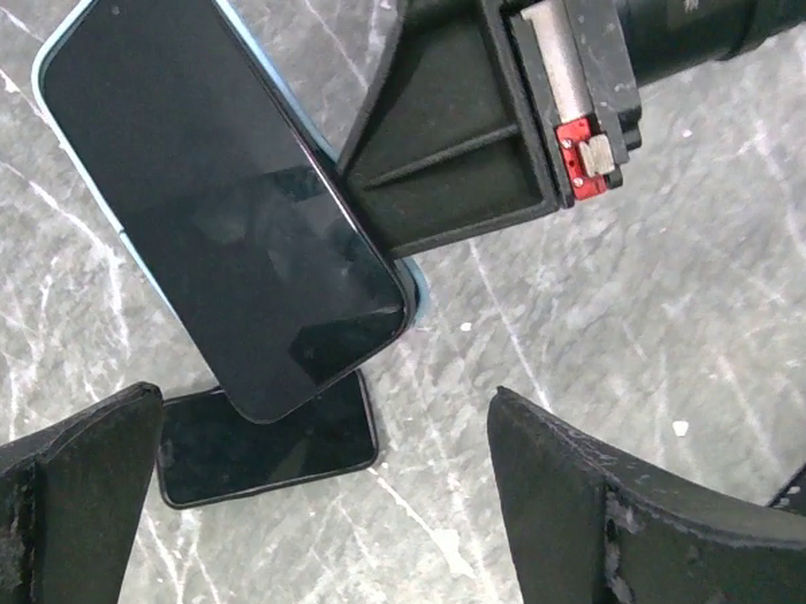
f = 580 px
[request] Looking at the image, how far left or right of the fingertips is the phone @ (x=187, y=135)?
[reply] Looks like 4.4 cm to the left.
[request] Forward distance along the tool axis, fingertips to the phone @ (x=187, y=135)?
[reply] 7.7 cm ahead.
